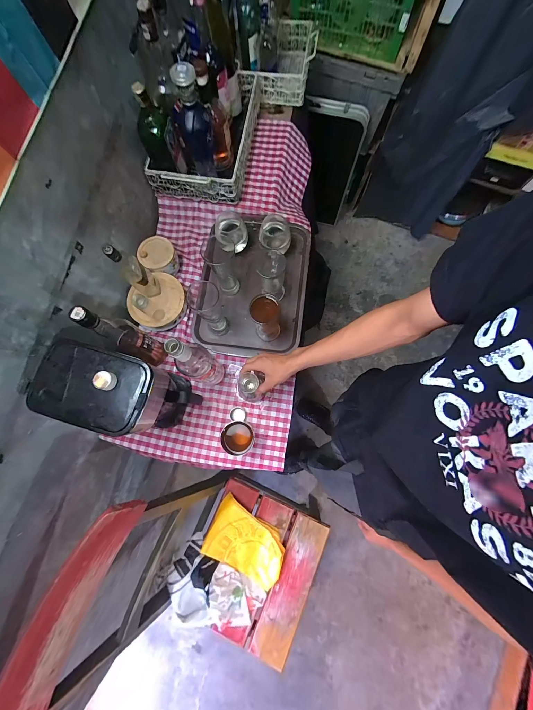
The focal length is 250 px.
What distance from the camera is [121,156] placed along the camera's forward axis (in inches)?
24.56

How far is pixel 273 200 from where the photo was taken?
758 millimetres

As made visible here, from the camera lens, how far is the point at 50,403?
42.7 cm

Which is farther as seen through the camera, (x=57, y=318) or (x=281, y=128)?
(x=281, y=128)

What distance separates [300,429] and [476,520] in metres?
1.106

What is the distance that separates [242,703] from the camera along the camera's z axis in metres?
1.030

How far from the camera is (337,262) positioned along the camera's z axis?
1.482 metres

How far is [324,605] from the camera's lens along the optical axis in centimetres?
112.0

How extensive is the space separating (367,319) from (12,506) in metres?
0.737

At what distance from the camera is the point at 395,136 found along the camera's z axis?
1.081 meters

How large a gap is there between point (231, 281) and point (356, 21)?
1021mm

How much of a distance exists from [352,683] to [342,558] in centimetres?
49.0

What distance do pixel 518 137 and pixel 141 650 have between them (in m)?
2.532

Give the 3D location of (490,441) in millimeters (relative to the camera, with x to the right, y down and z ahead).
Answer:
(214, 83, 241)

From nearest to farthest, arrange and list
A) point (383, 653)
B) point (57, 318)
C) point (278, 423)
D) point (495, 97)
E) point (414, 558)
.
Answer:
1. point (414, 558)
2. point (57, 318)
3. point (278, 423)
4. point (495, 97)
5. point (383, 653)

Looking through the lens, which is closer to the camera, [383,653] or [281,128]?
[281,128]

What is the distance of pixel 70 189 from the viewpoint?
19.53 inches

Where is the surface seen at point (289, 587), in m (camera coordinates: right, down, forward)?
(0.072, 0.726, 0.791)

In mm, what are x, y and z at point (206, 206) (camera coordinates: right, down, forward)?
(-180, -446, 758)

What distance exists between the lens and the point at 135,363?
1.457 ft

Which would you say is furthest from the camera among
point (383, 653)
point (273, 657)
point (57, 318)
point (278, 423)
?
point (383, 653)

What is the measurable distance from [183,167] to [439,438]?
33.82 inches

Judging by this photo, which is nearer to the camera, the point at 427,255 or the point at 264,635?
the point at 264,635
